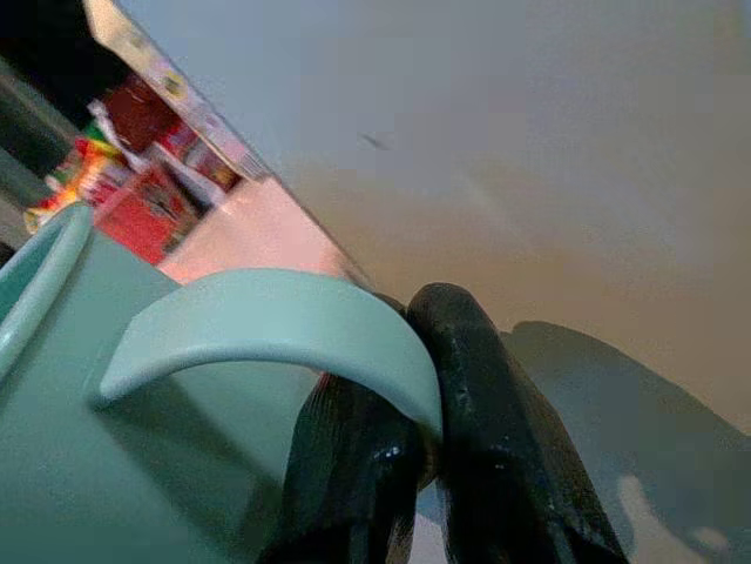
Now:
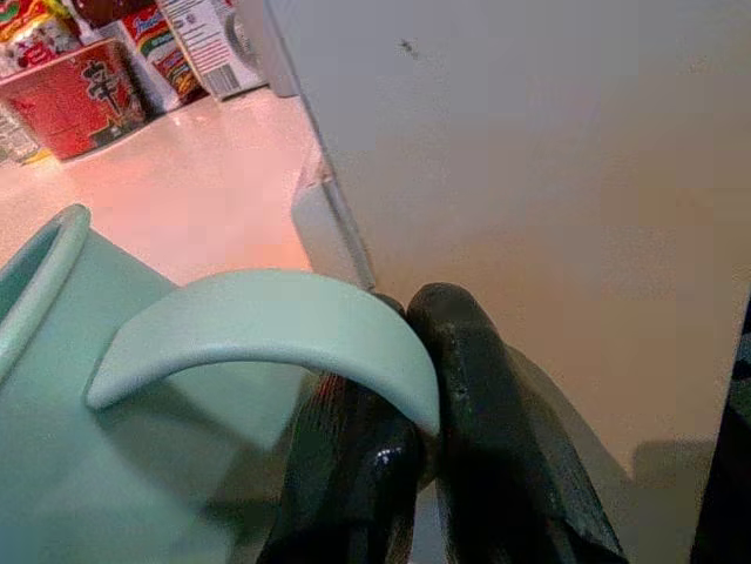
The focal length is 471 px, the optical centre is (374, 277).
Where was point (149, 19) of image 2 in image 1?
[179, 132]
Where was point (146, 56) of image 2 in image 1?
[186, 164]
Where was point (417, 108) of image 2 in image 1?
[396, 183]
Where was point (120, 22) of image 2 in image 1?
[156, 143]
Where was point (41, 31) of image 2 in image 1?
[103, 174]
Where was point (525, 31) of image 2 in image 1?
[462, 94]
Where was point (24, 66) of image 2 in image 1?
[96, 207]
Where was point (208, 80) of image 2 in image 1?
[239, 166]
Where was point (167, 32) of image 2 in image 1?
[196, 138]
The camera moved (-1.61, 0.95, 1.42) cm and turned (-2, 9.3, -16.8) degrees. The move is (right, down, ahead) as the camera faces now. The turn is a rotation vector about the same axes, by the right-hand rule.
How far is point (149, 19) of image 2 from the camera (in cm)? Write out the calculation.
Same point in image 1: (179, 132)
Lens distortion: small
Corrected for the turn = (179, 132) rotated by (2, -9.3, 16.8) degrees = (139, 35)
Disparity in y = 35 − 19 = 16 px
Pixels from centre = 35 − 277 = -242 px
Depth = (focal length × move down − pixels from centre × move ahead) ÷ disparity = (471 × 0.95 − (-242) × 1.42) ÷ 16 = (447.45 − (-343.64)) ÷ 16 = 791.09 ÷ 16 = 49.4 cm
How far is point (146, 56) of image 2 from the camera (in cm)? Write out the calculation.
Same point in image 1: (186, 164)
Lens distortion: small
Corrected for the turn = (186, 164) rotated by (2, -9.3, 16.8) degrees = (137, 71)
Disparity in y = 71 − 56 = 15 px
Pixels from centre = 71 − 277 = -206 px
Depth = (focal length × move down − pixels from centre × move ahead) ÷ disparity = (471 × 0.95 − (-206) × 1.42) ÷ 15 = (447.45 − (-292.52)) ÷ 15 = 739.97 ÷ 15 = 49.3 cm
